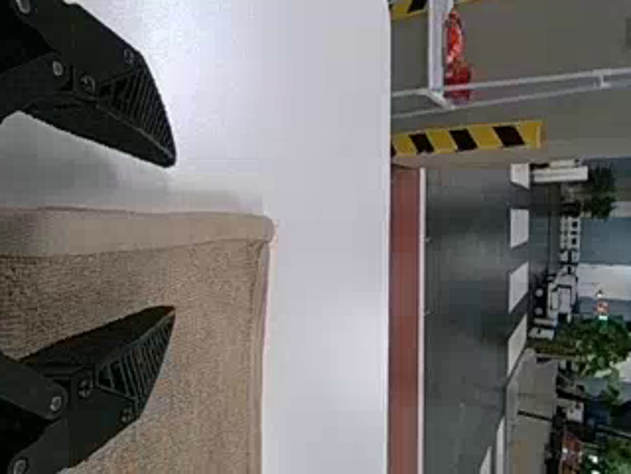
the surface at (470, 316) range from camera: 4.15m.
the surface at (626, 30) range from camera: 1.48m.
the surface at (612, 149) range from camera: 1.88m.
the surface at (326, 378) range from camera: 0.34m.
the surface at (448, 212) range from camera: 3.51m.
